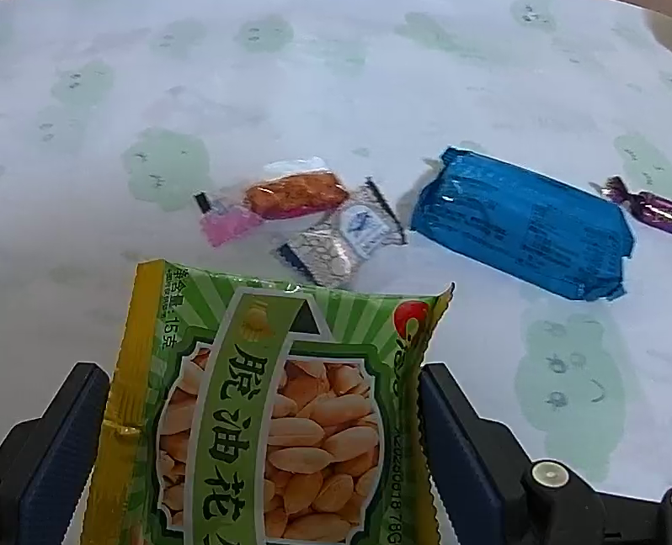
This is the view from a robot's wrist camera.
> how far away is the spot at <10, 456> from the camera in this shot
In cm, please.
Roughly 7.0 cm.
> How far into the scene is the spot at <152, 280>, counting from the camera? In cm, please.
Close to 11.7 cm.
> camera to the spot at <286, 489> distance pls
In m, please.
I'd estimate 0.099 m.
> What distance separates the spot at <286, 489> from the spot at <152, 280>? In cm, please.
It's about 5.7 cm.
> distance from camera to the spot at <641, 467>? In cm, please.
15.0 cm, roughly.
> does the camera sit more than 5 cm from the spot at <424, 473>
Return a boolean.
True
